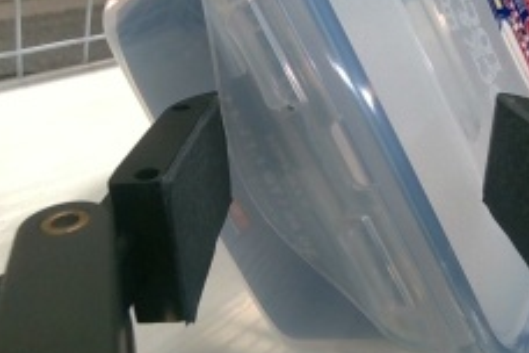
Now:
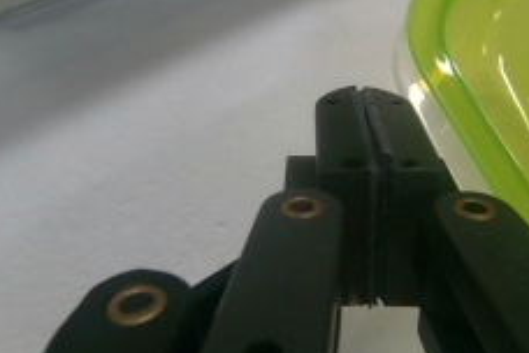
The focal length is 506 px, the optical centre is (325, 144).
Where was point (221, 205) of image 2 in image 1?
out of view
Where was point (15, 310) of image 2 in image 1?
out of view
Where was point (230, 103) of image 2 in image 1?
out of view
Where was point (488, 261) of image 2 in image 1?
on the gripper
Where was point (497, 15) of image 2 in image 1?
out of view
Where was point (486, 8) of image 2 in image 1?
out of view
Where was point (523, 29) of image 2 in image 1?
out of view
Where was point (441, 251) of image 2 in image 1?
on the gripper
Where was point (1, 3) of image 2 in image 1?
out of view
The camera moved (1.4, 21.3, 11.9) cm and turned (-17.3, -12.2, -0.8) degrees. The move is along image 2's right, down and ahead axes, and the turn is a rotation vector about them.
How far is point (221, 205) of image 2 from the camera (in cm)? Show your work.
In image 1: out of view, so can't triangulate
Estimated depth ≈ 14.2 cm
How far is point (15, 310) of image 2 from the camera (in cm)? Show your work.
In image 1: out of view, so can't triangulate
Estimated depth ≈ 11.9 cm
